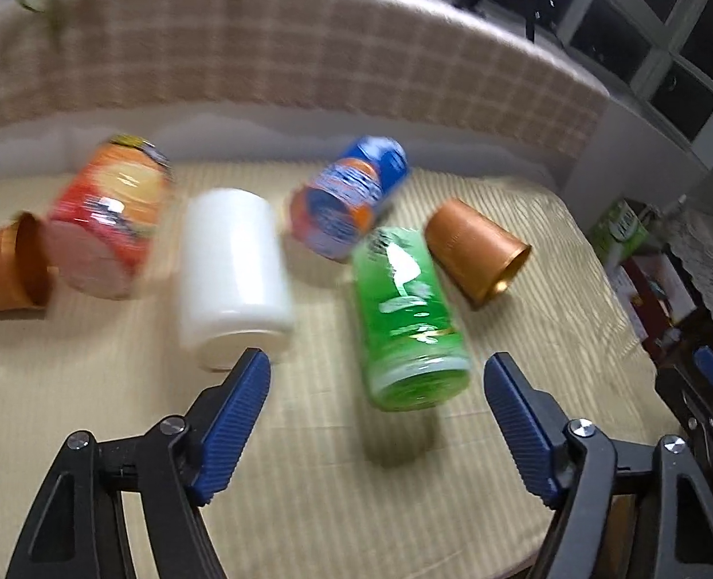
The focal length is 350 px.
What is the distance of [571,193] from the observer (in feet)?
1.87

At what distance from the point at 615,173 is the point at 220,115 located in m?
0.70

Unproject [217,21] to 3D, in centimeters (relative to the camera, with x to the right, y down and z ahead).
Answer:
(-12.0, -21.9, 21.4)

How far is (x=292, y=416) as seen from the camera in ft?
0.69

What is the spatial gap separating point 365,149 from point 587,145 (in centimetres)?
42.6

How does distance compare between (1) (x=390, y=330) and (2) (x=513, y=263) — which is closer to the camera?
(1) (x=390, y=330)

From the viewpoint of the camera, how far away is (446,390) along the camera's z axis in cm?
21.1

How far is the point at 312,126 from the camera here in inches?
13.25

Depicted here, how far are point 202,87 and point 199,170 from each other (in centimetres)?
8.2

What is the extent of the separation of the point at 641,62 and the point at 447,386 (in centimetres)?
198.1

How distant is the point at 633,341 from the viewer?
1.095ft

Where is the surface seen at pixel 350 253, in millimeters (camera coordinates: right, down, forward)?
(-5, -28, 275)

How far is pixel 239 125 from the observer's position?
0.31 meters

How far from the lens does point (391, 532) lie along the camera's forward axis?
0.18 metres

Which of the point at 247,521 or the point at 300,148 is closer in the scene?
the point at 247,521

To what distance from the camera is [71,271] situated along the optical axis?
0.19 meters

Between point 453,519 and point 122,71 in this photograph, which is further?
point 122,71

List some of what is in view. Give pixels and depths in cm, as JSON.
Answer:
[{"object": "orange-red printed cup", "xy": [108, 223], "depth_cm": 17.0}, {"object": "white cup", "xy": [231, 266], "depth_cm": 18.2}, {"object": "blue cup", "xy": [349, 197], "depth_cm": 24.9}, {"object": "green cup", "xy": [406, 320], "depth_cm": 20.5}]
